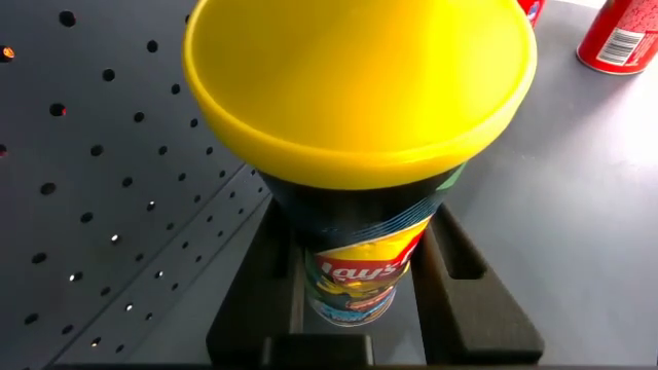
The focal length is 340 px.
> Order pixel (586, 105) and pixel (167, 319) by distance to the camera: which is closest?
Pixel (167, 319) is closer to the camera.
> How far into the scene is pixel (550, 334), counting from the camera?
Depth: 213 millimetres.
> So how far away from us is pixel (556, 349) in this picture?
Estimated at 207 millimetres.
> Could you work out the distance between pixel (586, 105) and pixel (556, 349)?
That's roughly 247 millimetres.
